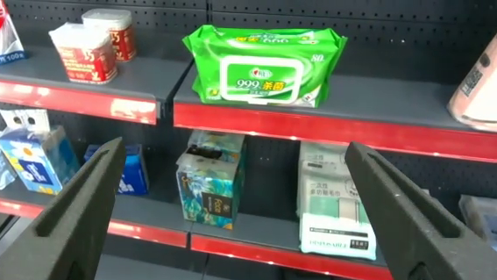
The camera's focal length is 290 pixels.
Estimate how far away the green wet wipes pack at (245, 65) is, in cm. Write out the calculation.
Actual span: about 19.7 cm
Edges: (196, 64), (334, 68)
Apparent span = sqrt((334 - 196)^2 + (68 - 64)^2) = 138 px
Depth = focal length * actual span / apparent span = 290 * 19.7 / 138 = 41.4 cm
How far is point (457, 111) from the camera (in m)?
0.43
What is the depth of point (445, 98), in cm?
47.9
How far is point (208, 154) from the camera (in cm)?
66.4
